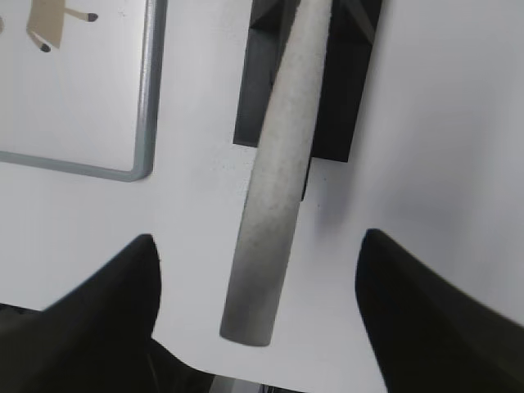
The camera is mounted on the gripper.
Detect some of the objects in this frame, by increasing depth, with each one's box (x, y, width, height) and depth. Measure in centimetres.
1. gray cylindrical tube: [220, 0, 112, 346]; 12.5 cm
2. black plastic stand: [233, 0, 149, 162]; 18.1 cm
3. white tray: [0, 0, 166, 181]; 26.6 cm

